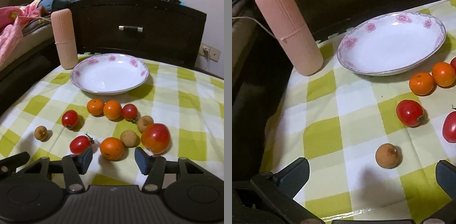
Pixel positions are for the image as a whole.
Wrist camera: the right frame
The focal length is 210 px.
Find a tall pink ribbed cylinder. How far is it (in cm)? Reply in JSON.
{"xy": [289, 27], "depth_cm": 30.8}
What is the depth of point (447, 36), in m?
0.343
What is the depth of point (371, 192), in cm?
20.9
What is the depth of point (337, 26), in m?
0.538
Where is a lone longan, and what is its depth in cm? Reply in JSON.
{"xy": [388, 156], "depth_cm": 21.1}
